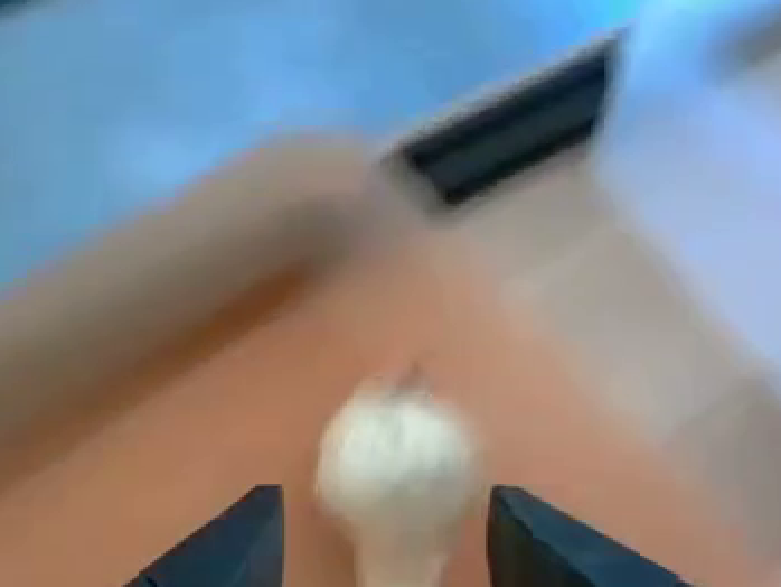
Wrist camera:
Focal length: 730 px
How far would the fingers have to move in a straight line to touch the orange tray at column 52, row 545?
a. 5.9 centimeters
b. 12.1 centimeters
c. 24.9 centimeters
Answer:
b
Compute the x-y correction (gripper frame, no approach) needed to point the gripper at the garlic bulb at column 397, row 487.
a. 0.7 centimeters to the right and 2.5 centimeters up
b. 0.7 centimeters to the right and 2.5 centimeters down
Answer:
b
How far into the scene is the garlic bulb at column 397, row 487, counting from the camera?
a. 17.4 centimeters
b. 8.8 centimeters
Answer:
a
